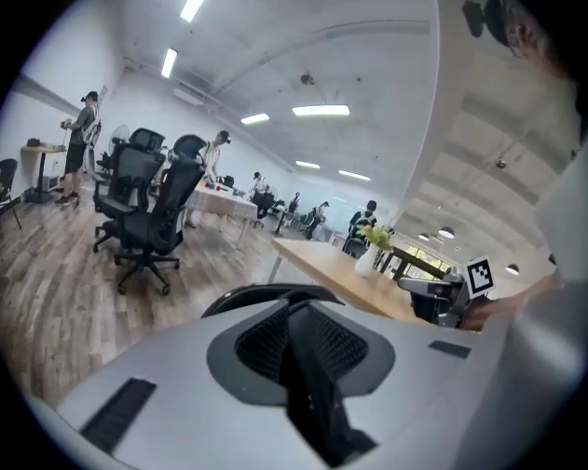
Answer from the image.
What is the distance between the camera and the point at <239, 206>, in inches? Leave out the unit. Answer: 74.5
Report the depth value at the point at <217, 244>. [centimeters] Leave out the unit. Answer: 212.8
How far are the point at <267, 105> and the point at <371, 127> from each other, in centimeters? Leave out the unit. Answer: 334.4
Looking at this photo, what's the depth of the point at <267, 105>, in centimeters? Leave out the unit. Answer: 364.2
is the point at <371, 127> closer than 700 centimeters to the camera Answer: yes
